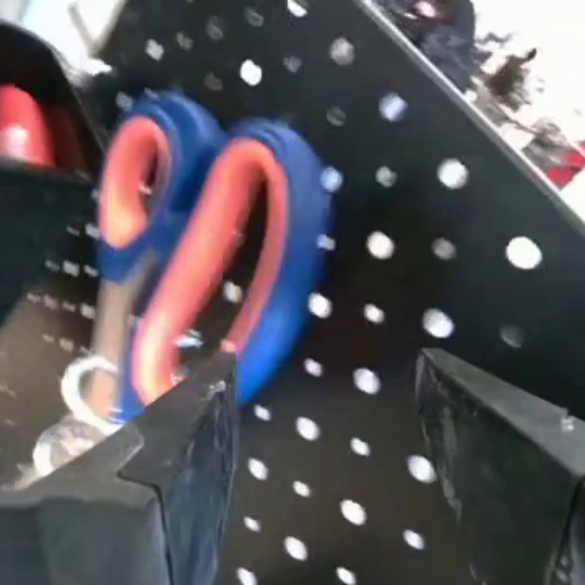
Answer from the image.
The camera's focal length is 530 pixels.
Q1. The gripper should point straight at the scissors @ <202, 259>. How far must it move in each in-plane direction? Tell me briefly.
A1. 1.2 inches left and 0.4 inches up, then it's aligned.

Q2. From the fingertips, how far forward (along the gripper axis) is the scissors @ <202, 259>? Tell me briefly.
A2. Close to 1.9 inches.

